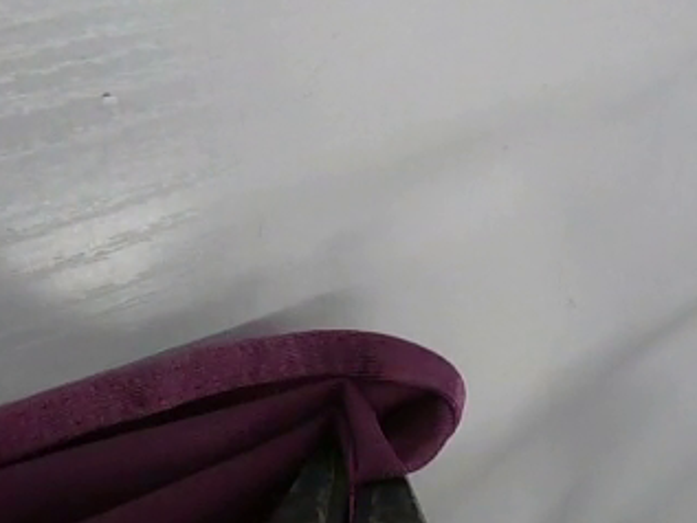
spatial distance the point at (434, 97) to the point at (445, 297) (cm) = 4
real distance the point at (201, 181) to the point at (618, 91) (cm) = 12
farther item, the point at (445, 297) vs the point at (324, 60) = point at (445, 297)
